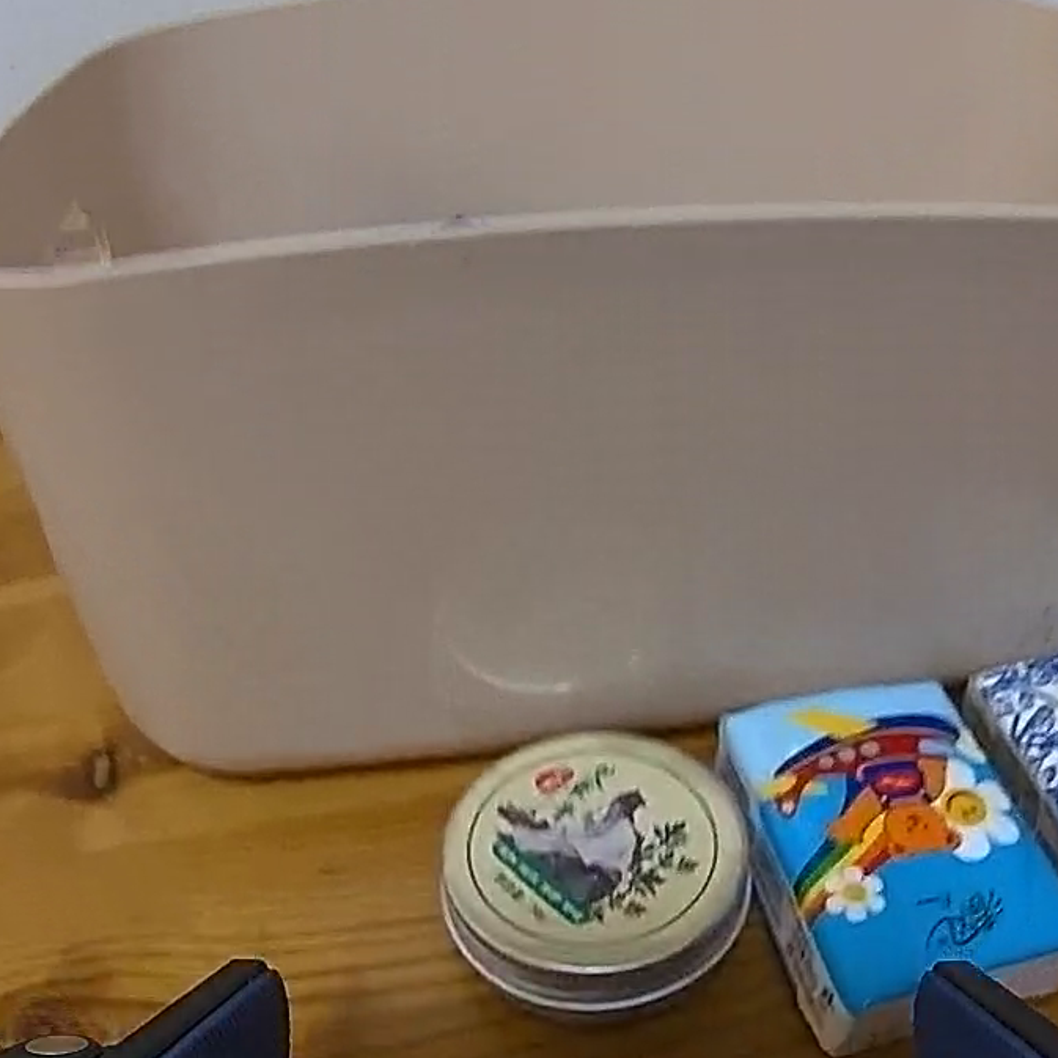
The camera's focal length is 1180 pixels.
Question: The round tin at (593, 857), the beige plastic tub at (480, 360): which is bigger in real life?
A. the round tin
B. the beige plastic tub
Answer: B.

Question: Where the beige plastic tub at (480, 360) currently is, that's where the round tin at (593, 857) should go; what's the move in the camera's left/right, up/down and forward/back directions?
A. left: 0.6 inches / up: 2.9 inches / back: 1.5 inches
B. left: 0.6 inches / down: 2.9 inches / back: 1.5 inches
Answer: A.

